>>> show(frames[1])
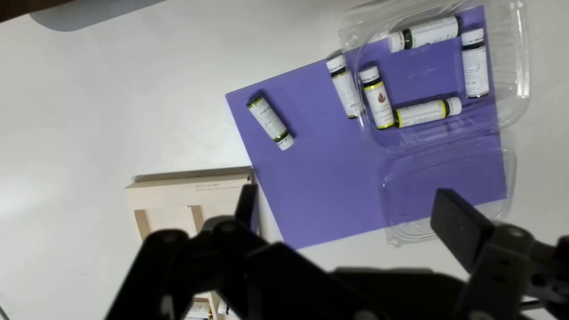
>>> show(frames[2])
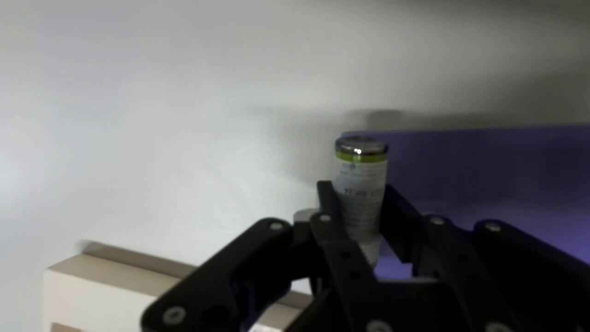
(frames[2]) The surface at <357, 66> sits 185 millimeters from the camera.
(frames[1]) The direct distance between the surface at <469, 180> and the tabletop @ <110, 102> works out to 513 millimeters.
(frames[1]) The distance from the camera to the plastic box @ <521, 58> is 404 millimeters.
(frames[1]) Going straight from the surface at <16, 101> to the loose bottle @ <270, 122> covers 362 millimeters.
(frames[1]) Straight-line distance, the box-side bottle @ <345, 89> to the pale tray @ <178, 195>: 275 millimeters.
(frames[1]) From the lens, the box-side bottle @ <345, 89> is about 408 millimeters away.
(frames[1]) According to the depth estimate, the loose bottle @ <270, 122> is 429 millimeters from the camera.
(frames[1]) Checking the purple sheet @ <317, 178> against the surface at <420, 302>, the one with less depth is the surface at <420, 302>.
